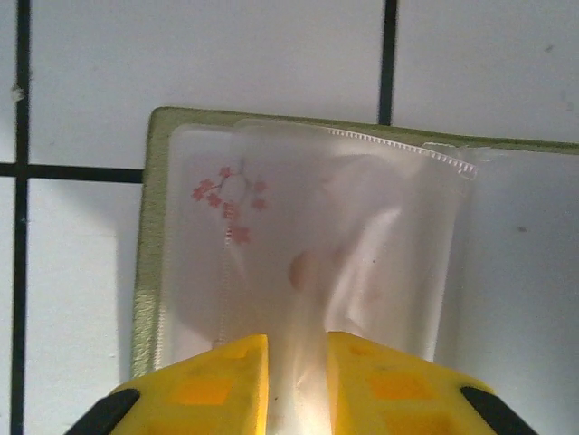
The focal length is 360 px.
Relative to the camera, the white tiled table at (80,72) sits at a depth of 10 cm.
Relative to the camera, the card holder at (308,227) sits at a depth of 9 cm.
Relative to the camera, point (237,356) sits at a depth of 8 cm.
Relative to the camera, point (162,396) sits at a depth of 6 cm.
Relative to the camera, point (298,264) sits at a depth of 9 cm.
